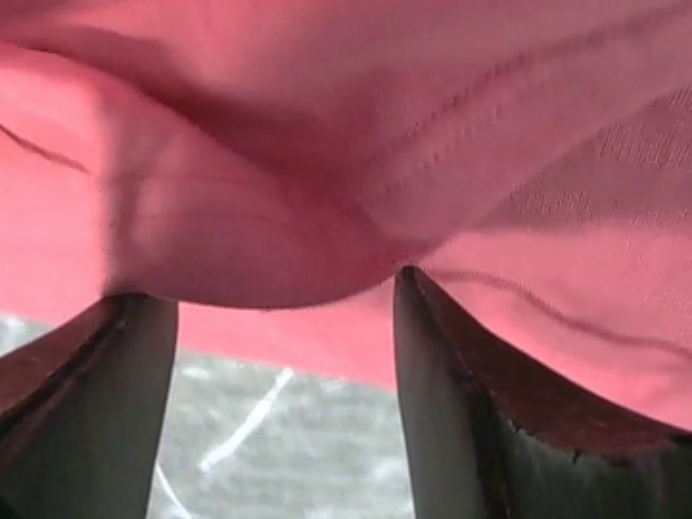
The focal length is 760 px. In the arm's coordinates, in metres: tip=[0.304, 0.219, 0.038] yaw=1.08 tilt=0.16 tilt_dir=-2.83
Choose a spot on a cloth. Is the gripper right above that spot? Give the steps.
Cloth: at (248, 23)
Where the gripper would land: (281, 280)
Offset right in the picture ≈ -0.007 m
Offset up in the picture ≈ 0.049 m
Picture right, in the arm's axes = (cos(yaw), sin(yaw)) = (cos(1.08), sin(1.08)) = (0.471, 0.882)
Picture up, in the arm's axes = (-sin(yaw), cos(yaw)) = (-0.882, 0.471)
Move = offset right * picture right + offset up * picture up = -0.007 * (0.471, 0.882) + 0.049 * (-0.882, 0.471) = (-0.047, 0.017) m
Goal = tip + move = (0.304, 0.219) + (-0.047, 0.017) = (0.257, 0.236) m
Length of the move = sqrt((-0.047)^2 + 0.017^2) = 0.050 m
Lined up (within 0.02 m)? 0.050 >= 0.02, so no
